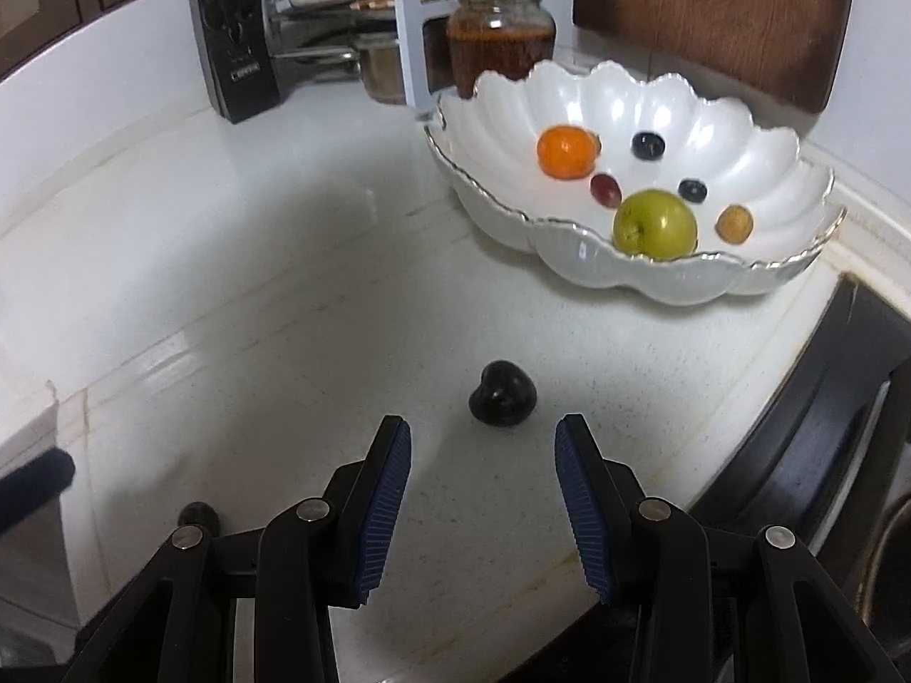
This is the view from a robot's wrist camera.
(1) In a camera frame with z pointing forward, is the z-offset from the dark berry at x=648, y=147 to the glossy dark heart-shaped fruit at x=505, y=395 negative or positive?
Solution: negative
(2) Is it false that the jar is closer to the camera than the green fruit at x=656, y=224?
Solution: yes
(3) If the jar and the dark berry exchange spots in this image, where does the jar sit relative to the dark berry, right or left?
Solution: right
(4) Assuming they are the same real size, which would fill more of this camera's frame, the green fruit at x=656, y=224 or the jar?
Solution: the green fruit
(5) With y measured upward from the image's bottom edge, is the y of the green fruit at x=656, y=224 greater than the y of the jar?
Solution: no
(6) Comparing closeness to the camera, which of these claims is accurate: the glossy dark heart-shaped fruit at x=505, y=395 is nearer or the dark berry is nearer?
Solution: the glossy dark heart-shaped fruit is nearer
